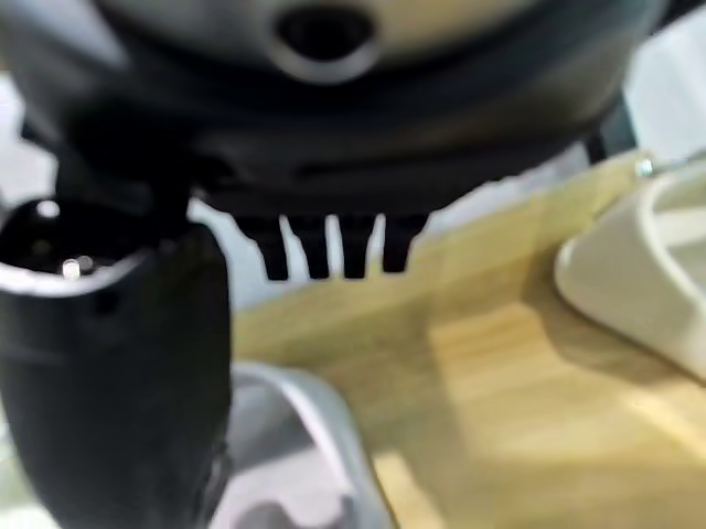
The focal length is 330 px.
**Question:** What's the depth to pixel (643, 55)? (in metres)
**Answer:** ~0.243 m

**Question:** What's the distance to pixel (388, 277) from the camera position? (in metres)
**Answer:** ~0.287 m

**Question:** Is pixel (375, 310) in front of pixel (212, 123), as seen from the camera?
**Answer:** no

